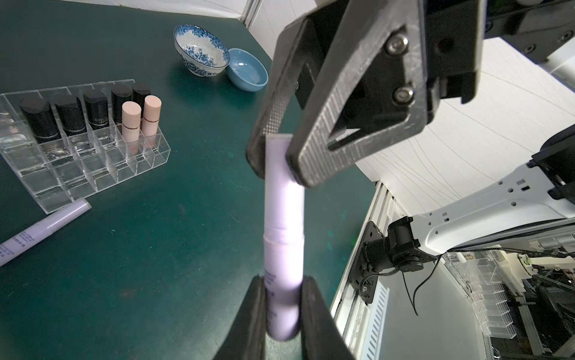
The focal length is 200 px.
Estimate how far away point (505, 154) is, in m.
0.53
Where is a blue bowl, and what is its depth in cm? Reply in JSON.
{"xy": [246, 71], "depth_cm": 54.0}
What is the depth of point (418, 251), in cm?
38.4
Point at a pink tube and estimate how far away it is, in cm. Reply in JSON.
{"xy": [284, 191], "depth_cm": 7.7}
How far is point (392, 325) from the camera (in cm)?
44.9
